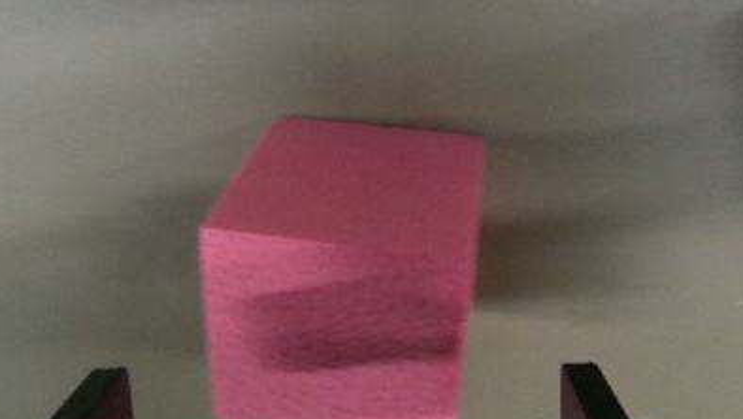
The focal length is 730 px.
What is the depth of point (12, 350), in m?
0.252
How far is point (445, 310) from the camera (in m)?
0.153
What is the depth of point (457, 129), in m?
0.198
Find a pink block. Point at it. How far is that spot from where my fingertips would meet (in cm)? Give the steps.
Where the fingertips would meet: pixel (348, 374), depth ~ 16.4 cm
Pink block: pixel (340, 238), depth ~ 15.3 cm
Ahead = object depth - fingertip depth = 15.3 - 16.4 = -1.1 cm
Right of the fingertips ~ -0.1 cm
Down from the fingertips ~ -3.2 cm
Straight-line distance = sqrt(ahead**2 + right**2 + down**2) = sqrt((-1.1)**2 + (-0.1)**2 + (-3.2)**2) = 3.4 cm
